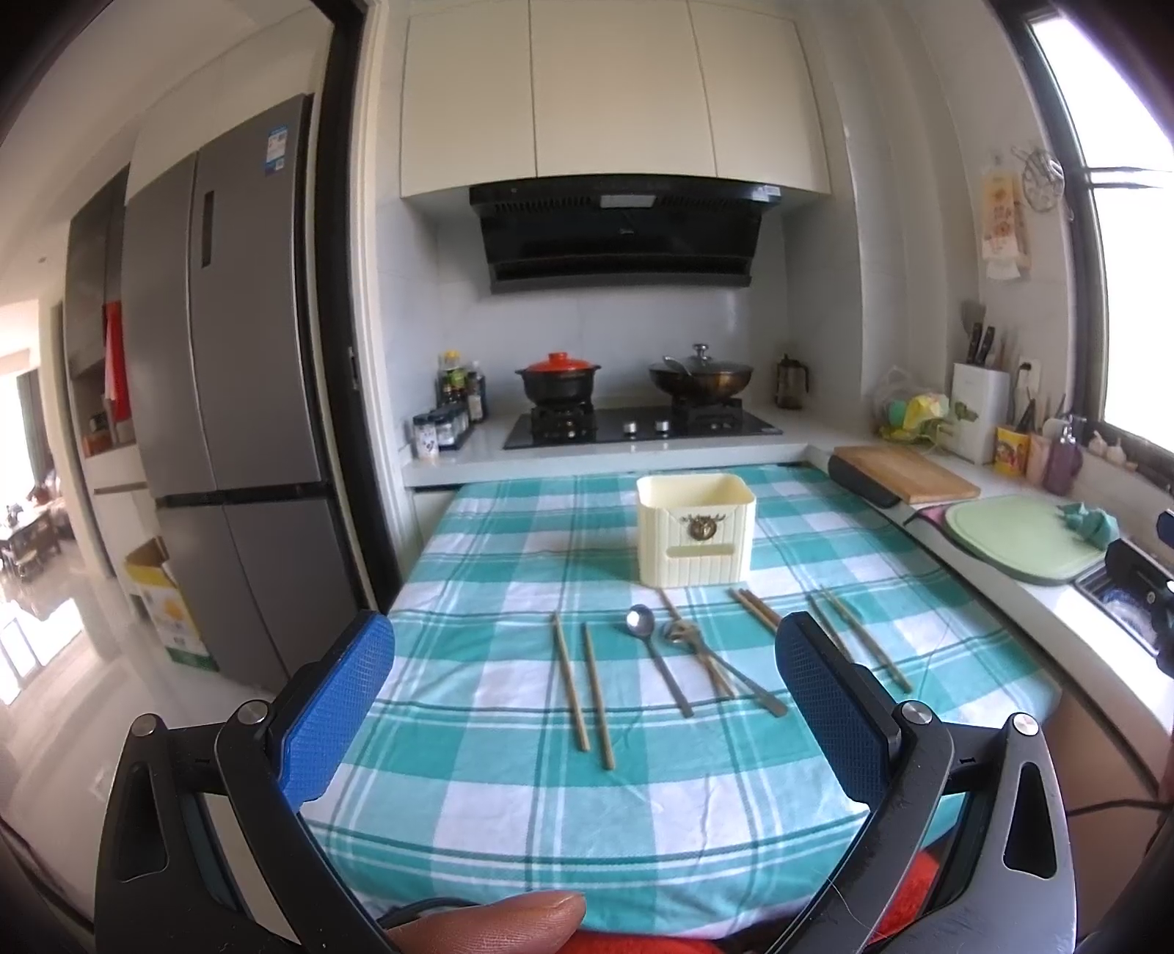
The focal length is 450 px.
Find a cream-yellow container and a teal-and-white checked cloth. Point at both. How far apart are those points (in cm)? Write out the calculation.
Cream-yellow container: at (695, 521), depth ≈ 58.4 cm
Teal-and-white checked cloth: at (467, 789), depth ≈ 32.3 cm
Difference in the image plane ≈ 33.2 cm
Depth difference = 58.4 − 32.3 = 26.1 cm
Total distance = √(difference in the image plane² + depth difference²) = √(33.2² + 26.1²) = 42.2 cm
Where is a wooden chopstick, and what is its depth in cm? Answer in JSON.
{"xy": [560, 641], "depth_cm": 52.8}
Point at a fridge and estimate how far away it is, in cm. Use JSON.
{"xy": [230, 568], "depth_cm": 107.8}
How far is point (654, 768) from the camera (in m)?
0.34
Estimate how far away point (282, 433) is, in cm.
94.8
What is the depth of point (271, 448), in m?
0.96
